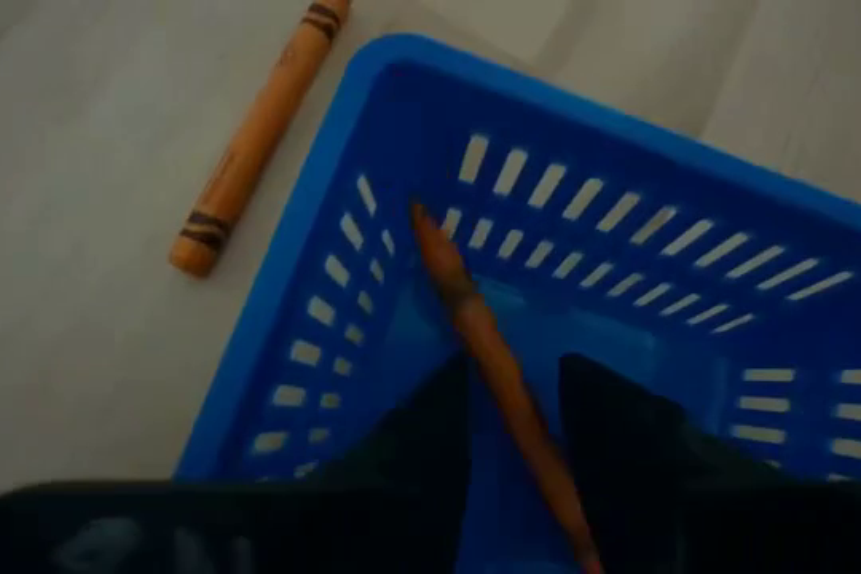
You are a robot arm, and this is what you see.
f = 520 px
Estimate the distance between the camera and the orange-brown crayon located at (496, 375).
Answer:
11.5 centimetres
Estimate the left/right move needed to align the gripper with the orange-brown crayon located at (496, 375).
Answer:
0.6 centimetres left
